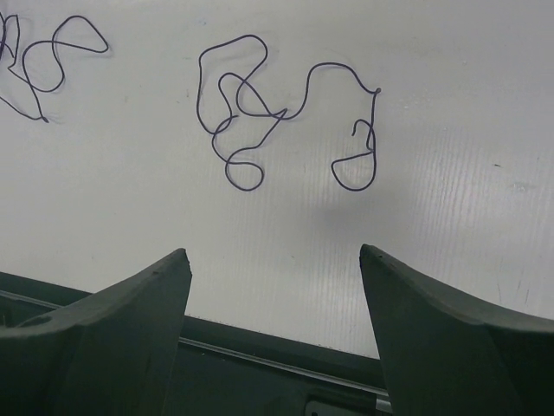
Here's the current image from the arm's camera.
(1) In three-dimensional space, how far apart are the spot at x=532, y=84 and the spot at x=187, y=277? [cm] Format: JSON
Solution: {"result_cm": 28.1}
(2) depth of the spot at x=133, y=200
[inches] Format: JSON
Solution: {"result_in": 14.6}
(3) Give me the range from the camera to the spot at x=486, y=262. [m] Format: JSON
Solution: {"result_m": 0.271}
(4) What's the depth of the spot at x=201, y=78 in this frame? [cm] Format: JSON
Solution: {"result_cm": 32.8}
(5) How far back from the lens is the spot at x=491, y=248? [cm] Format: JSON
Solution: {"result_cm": 26.9}
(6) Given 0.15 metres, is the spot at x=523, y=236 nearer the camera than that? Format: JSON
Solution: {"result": false}
